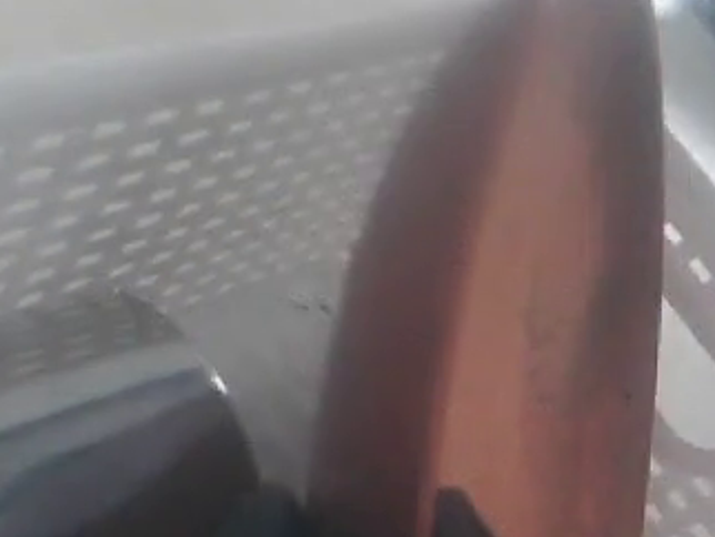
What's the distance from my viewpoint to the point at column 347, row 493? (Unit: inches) 4.1 in
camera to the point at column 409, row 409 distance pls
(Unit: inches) 4.1 in
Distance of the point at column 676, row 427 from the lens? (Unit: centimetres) 32.4 cm
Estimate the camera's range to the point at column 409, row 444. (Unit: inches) 4.0 in
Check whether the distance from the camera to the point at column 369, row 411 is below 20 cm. yes
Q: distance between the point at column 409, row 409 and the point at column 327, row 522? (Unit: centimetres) 1.3 cm
